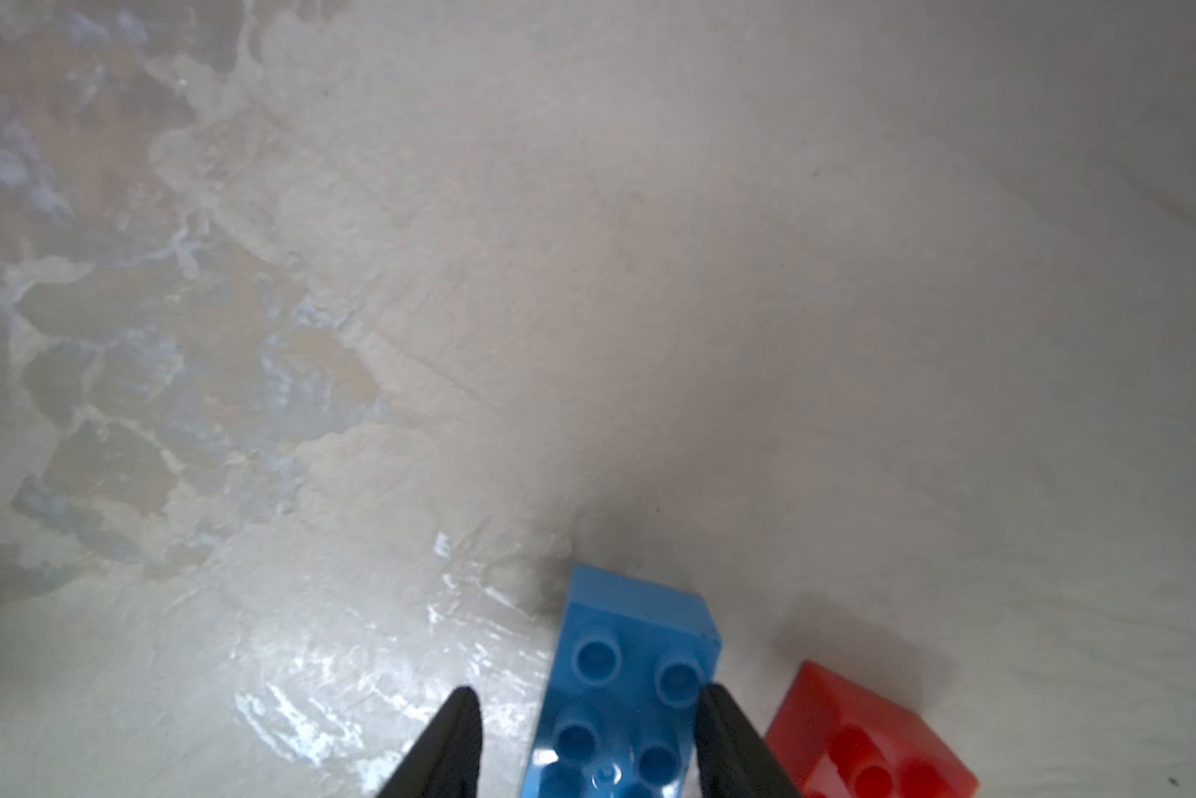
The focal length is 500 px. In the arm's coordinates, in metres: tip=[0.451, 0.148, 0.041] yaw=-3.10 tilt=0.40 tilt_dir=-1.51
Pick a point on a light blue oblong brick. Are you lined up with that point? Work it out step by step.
Light blue oblong brick: at (608, 765)
Spot straight below the gripper: (591, 722)
Gap right in the image: about 0.003 m
Gap up in the image: about -0.007 m
Image right, in the arm's axes = (cos(yaw), sin(yaw)) = (cos(-3.10), sin(-3.10)) = (-0.999, -0.042)
Image up, in the arm's axes = (-sin(yaw), cos(yaw)) = (0.042, -0.999)
Move = gap right * image right + gap up * image up = 0.003 * (-0.999, -0.042) + (-0.007) * (0.042, -0.999) = (-0.003, 0.007) m
New position = tip + move = (0.451, 0.148) + (-0.003, 0.007) = (0.448, 0.155) m
Distance to move = sqrt((-0.003)^2 + 0.007^2) = 0.008 m
Lined up (within 0.02 m)? 0.008 < 0.02, so yes
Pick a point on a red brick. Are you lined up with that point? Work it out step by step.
Red brick: at (877, 765)
Spot straight below the gripper: (591, 722)
Gap right in the image: about 0.056 m
Gap up in the image: about -0.009 m
Image right, in the arm's axes = (cos(yaw), sin(yaw)) = (cos(-3.10), sin(-3.10)) = (-0.999, -0.042)
Image up, in the arm's axes = (-sin(yaw), cos(yaw)) = (0.042, -0.999)
Move = gap right * image right + gap up * image up = 0.056 * (-0.999, -0.042) + (-0.009) * (0.042, -0.999) = (-0.056, 0.007) m
New position = tip + move = (0.451, 0.148) + (-0.056, 0.007) = (0.395, 0.155) m
Distance to move = sqrt((-0.056)^2 + 0.007^2) = 0.056 m
Lined up (within 0.02 m)? 0.056 >= 0.02, so no
